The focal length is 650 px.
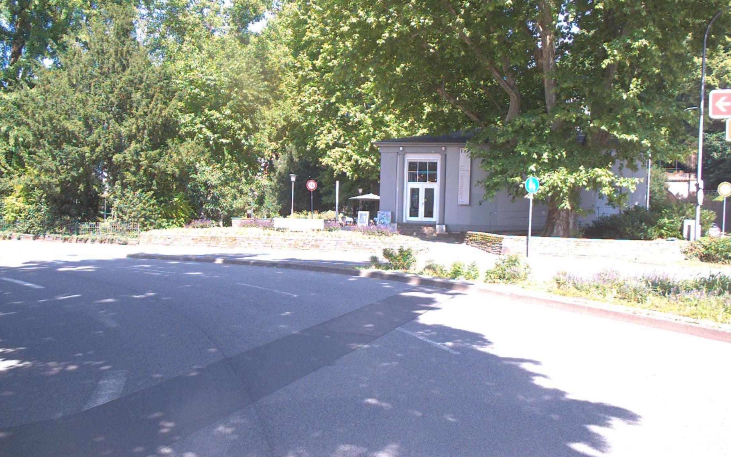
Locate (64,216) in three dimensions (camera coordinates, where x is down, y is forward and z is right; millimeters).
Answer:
(-637, 35583, -16464)

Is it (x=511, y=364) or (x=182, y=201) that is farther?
(x=182, y=201)

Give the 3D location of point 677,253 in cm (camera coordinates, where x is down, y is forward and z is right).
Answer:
(93, 2489, 1200)

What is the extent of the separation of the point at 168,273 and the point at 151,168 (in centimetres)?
1525

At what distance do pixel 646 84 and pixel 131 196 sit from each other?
78.1 feet

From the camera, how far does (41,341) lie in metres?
8.45

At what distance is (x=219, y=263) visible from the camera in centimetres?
2171

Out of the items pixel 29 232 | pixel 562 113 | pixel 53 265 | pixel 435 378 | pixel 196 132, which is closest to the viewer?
pixel 435 378

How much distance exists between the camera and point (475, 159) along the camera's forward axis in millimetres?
37182

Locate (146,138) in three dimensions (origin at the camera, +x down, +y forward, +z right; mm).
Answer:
(-4045, 30565, -10305)

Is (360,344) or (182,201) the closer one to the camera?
(360,344)

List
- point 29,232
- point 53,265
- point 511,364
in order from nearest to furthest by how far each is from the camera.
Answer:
1. point 511,364
2. point 53,265
3. point 29,232

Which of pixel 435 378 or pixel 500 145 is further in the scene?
pixel 500 145

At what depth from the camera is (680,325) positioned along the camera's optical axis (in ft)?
31.0

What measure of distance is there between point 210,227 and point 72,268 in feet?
42.1

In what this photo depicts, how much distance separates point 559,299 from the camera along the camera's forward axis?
11695mm

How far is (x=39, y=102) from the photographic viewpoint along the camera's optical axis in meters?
31.1

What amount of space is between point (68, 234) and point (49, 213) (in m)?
1.74

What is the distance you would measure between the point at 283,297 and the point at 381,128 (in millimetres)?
46796

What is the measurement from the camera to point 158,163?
31.2 metres

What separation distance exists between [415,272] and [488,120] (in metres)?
22.0

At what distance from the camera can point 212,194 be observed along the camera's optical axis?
35.7m

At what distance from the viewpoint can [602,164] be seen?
29.1m
